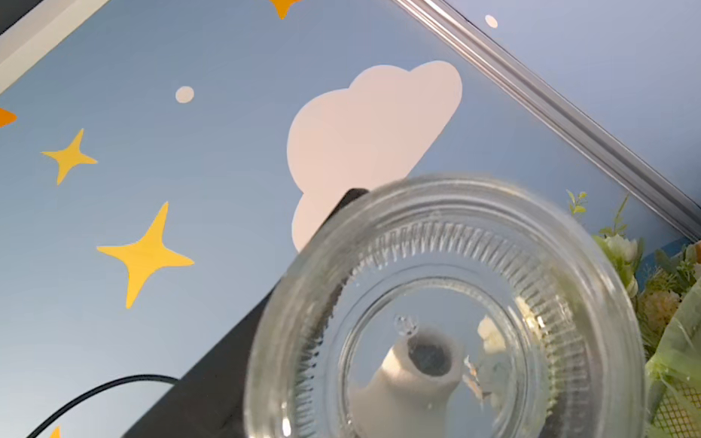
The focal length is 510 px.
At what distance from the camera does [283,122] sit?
2.286 ft

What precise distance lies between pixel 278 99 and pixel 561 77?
373 millimetres

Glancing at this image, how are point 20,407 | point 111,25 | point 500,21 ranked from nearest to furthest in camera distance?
point 500,21, point 20,407, point 111,25

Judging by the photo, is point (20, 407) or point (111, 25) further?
point (111, 25)

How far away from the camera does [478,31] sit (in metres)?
0.660

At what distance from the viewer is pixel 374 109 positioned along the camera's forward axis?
694 millimetres

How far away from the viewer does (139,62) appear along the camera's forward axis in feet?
2.350

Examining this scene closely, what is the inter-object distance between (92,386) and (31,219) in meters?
0.188

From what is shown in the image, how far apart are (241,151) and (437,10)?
31.1 centimetres

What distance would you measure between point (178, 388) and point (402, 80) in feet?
2.020

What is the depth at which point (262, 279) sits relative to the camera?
2.201 ft

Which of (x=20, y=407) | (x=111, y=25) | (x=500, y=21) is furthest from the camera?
(x=111, y=25)

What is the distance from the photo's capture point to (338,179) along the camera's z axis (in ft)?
2.244

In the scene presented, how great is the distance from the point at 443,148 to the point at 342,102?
145 mm

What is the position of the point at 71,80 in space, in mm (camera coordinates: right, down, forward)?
(-321, -162, 717)

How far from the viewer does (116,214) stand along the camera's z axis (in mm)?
688

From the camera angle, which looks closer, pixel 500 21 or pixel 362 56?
pixel 500 21

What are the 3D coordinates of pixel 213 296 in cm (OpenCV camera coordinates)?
(-14.7, 8.1, 66.9)

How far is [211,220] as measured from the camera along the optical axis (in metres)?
0.682

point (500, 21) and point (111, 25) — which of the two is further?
point (111, 25)

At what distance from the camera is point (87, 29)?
28.60 inches

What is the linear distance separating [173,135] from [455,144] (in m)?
0.351

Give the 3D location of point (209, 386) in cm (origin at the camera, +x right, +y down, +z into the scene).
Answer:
(-2.9, 3.4, 13.0)
